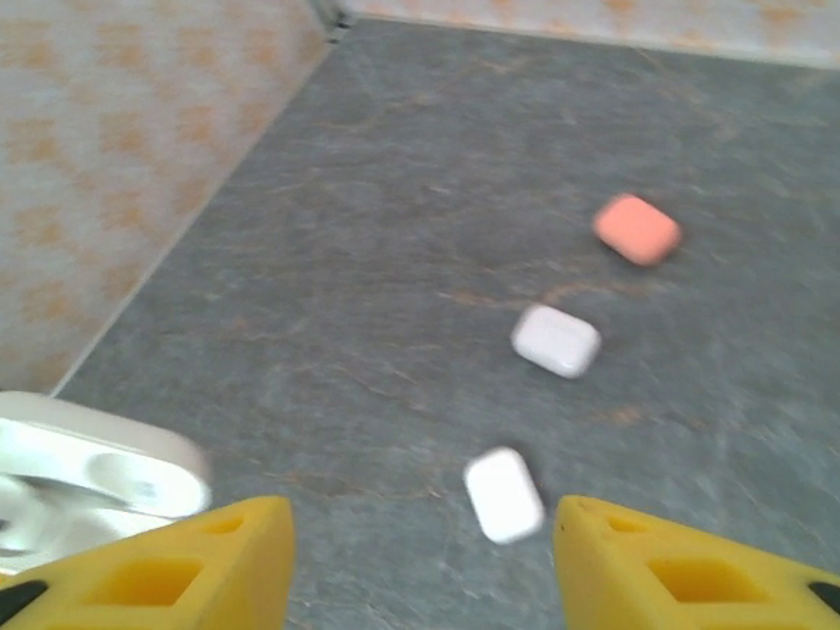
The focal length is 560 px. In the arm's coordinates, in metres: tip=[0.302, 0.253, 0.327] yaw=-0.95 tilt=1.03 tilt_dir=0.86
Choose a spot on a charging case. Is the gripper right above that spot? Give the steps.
Charging case: pixel (59, 479)
Spot straight below the gripper: (612, 603)
Gap right in the picture ~ -0.094 m
Gap up in the picture ~ 0.015 m
Picture right, in the arm's axes = (cos(yaw), sin(yaw)) = (cos(-0.95), sin(-0.95)) = (0.582, -0.813)
Picture up, in the arm's axes = (-sin(yaw), cos(yaw)) = (0.813, 0.582)
Move = gap right * picture right + gap up * picture up = -0.094 * (0.582, -0.813) + 0.015 * (0.813, 0.582) = (-0.043, 0.085) m
Target = tip + move = (0.302, 0.253) + (-0.043, 0.085) = (0.259, 0.338) m
Length of the move = sqrt((-0.043)**2 + 0.085**2) = 0.095 m
Lined up (within 0.02 m)? 0.095 >= 0.02, so no
